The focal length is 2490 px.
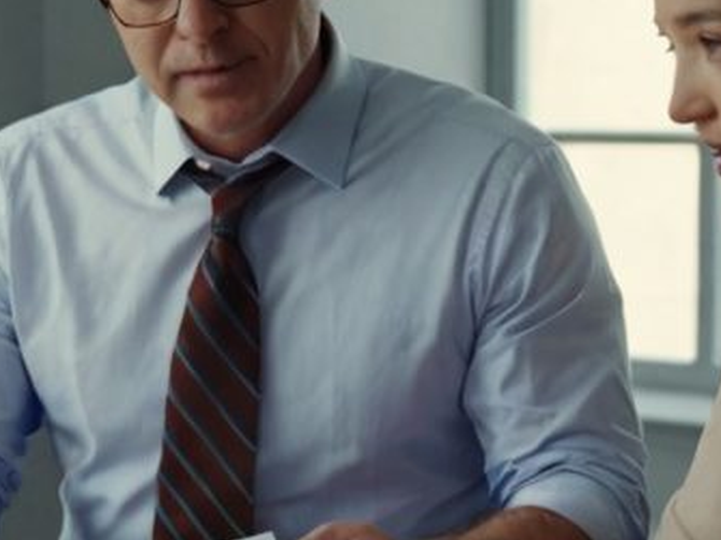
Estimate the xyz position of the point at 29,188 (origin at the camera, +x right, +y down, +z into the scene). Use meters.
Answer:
(-0.34, -0.08, 2.51)

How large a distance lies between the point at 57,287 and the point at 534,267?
471 millimetres

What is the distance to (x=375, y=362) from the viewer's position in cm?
236

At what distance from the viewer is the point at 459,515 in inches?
94.8

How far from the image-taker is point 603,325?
2.39m

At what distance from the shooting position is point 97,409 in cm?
241

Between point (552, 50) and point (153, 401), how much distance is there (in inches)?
88.0

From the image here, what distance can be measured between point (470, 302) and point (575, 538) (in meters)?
0.31

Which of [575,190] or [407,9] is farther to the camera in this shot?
[407,9]

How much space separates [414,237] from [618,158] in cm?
208

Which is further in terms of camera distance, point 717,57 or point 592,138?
point 592,138

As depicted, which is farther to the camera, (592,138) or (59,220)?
(592,138)

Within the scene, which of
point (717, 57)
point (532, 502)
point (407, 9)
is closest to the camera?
point (717, 57)

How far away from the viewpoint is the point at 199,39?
230 cm

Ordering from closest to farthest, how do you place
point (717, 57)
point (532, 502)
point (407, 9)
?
point (717, 57) → point (532, 502) → point (407, 9)

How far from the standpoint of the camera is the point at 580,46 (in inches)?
176

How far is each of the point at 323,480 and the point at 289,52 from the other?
0.41 metres

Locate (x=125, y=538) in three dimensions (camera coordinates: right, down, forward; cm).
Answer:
(-23, 26, 243)

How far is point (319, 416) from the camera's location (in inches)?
92.4

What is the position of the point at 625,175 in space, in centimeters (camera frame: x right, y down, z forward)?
(47, -17, 443)

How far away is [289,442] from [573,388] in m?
0.27

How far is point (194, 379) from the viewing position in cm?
232

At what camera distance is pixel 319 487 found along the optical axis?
2.35 m
